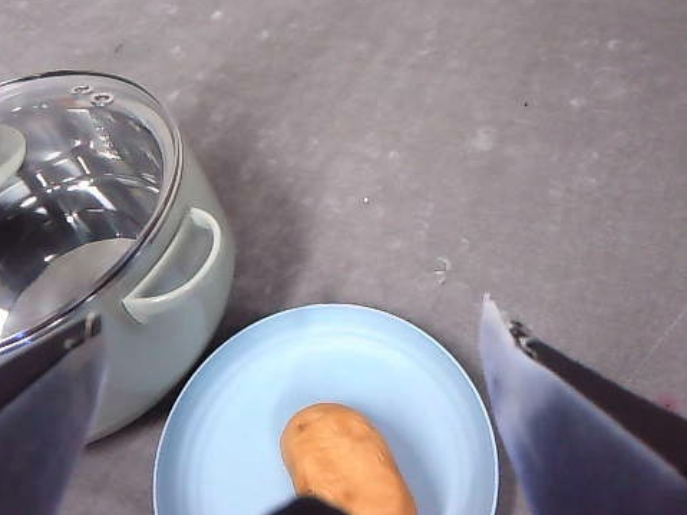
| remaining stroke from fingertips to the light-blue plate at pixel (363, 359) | 25 cm |
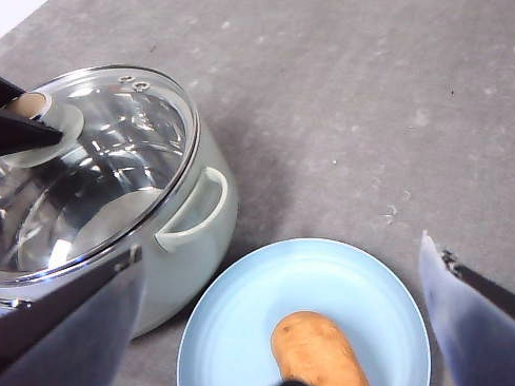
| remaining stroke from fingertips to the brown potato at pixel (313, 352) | 15 cm |
